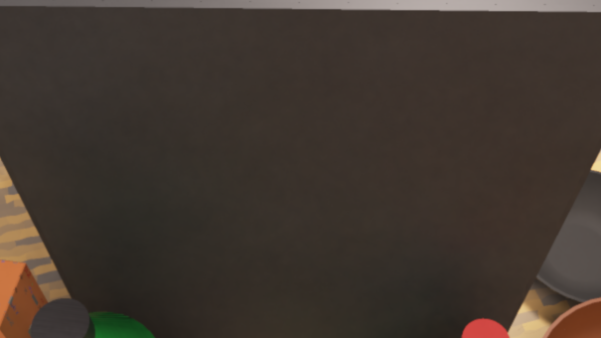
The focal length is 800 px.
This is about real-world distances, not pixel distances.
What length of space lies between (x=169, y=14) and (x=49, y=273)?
20.05 inches

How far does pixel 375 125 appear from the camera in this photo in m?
0.40

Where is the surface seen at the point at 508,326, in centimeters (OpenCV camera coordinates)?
(15.6, 11.9, 60.5)

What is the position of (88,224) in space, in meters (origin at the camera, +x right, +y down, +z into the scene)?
(-0.127, 0.033, 0.483)

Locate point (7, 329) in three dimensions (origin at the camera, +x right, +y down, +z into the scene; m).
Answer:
(-0.195, 0.107, 0.536)

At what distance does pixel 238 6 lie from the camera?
338 millimetres

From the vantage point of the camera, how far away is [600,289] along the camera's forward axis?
0.77 metres

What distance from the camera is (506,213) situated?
0.47 m

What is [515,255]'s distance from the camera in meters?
0.51

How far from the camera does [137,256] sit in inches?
20.29

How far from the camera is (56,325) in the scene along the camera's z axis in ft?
1.37

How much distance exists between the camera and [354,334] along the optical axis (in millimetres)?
611

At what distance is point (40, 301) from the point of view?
0.59m
